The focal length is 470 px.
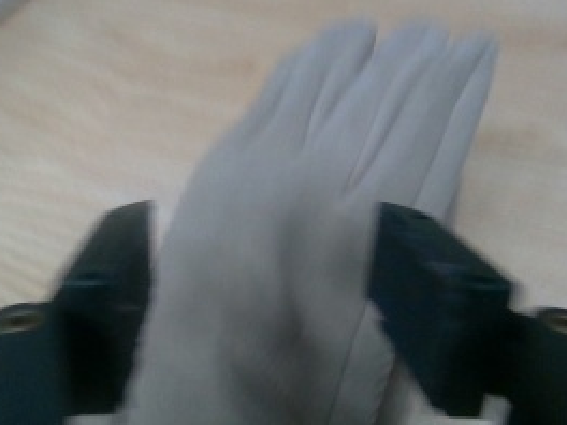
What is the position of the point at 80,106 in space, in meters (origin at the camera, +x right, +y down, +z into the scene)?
(-0.100, -0.053, 0.220)

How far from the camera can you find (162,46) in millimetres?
245

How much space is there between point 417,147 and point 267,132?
59 mm

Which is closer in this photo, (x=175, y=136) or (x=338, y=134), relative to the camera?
(x=338, y=134)

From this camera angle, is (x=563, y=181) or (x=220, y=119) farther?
(x=220, y=119)

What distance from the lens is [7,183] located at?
19.4cm

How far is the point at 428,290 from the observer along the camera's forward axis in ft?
0.253

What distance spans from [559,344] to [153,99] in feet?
0.649

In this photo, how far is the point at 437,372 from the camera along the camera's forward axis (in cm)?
7.5

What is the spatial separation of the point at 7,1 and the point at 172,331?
249 millimetres

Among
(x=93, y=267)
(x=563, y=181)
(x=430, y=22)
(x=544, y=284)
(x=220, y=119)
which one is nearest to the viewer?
(x=93, y=267)

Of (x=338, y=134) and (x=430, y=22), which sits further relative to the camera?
(x=430, y=22)

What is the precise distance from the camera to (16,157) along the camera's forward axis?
0.202 m

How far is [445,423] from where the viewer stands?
140 millimetres

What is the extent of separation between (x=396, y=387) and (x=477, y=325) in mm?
62

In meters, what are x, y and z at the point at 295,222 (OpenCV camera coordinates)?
(0.004, 0.003, 0.165)

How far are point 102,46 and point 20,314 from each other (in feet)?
0.730

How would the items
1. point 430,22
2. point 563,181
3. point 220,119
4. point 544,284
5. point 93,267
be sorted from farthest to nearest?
point 430,22, point 220,119, point 563,181, point 544,284, point 93,267

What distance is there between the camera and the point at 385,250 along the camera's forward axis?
94 mm

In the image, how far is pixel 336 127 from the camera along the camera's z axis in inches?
7.32

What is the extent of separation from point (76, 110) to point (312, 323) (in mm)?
159

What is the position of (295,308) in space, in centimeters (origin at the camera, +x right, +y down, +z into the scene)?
(0.3, 3.0, 14.6)

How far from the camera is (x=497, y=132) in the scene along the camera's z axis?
0.204 m
